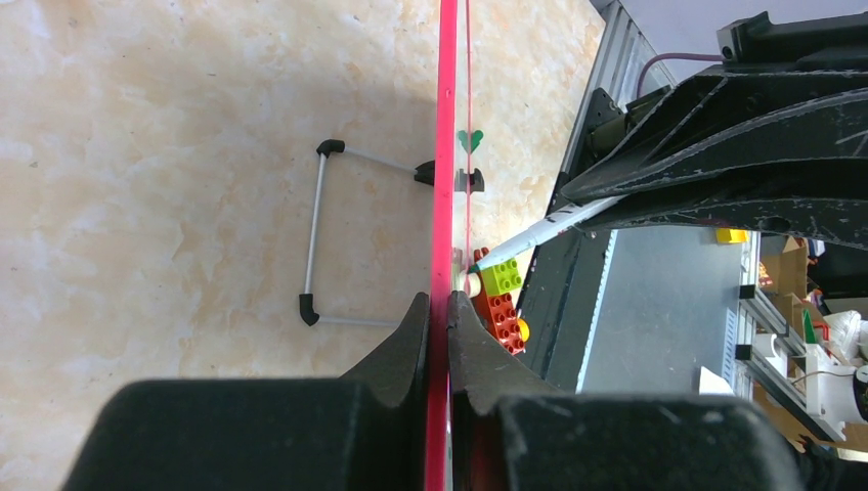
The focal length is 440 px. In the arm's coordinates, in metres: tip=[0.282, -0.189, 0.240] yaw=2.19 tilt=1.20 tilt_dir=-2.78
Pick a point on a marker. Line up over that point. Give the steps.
Marker: at (573, 214)
Spot straight below the gripper: (274, 333)
Gap right in the image ≈ 0.073 m
Gap up in the image ≈ 0.045 m
Image right, in the arm's axes = (cos(yaw), sin(yaw)) = (cos(2.19), sin(2.19)) = (-0.580, 0.814)
Image up, in the arm's axes = (-sin(yaw), cos(yaw)) = (-0.814, -0.580)
Move = gap right · image right + gap up · image up = 0.073 · (-0.580, 0.814) + 0.045 · (-0.814, -0.580) = (-0.079, 0.033) m
Goal = tip + move = (0.282, -0.189) + (-0.079, 0.033) = (0.203, -0.156) m
Length of the move = √((-0.079)² + 0.033²) = 0.086 m
Lined up to begin with (within 0.02 m)? 0.086 ≥ 0.02, so no
